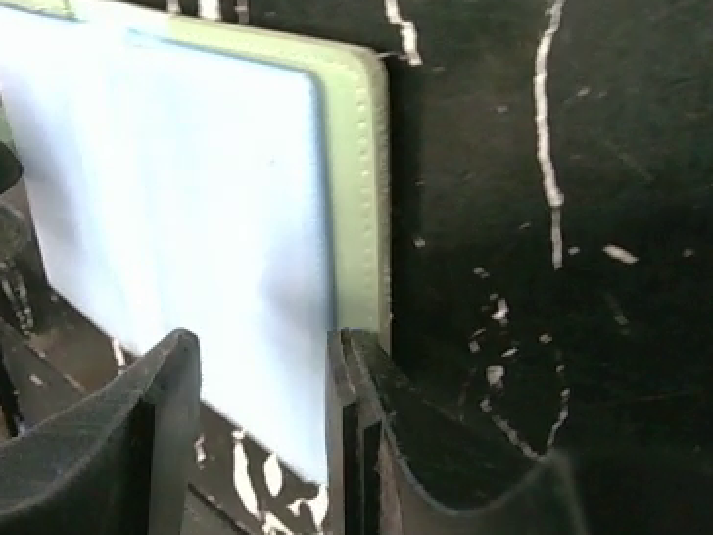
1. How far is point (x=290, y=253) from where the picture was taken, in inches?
6 inches
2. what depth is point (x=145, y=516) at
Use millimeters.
87 millimeters
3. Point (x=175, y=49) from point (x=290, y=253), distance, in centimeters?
5 centimeters
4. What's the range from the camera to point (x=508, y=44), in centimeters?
11 centimeters
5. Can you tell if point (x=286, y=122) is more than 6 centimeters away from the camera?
yes
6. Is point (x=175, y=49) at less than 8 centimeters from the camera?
no
